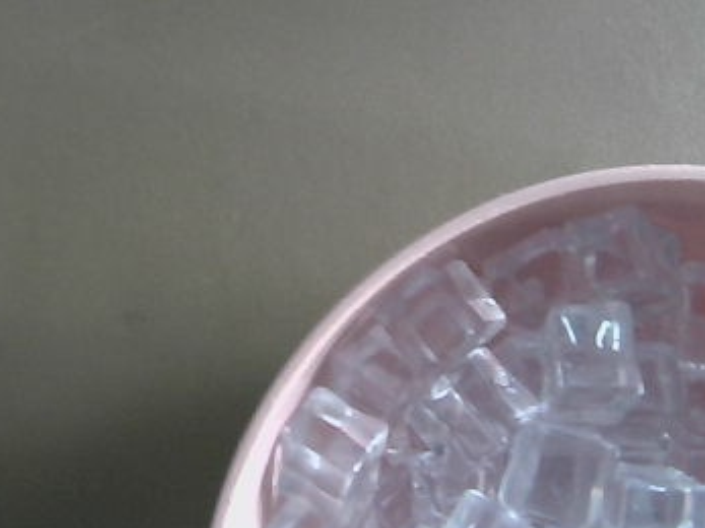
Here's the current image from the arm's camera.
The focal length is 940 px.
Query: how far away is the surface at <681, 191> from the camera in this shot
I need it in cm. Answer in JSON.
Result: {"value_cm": 21.7}
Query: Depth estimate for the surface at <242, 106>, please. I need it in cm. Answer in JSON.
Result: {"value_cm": 30.0}
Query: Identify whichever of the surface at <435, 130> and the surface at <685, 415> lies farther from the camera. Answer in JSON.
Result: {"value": "surface at <435, 130>"}
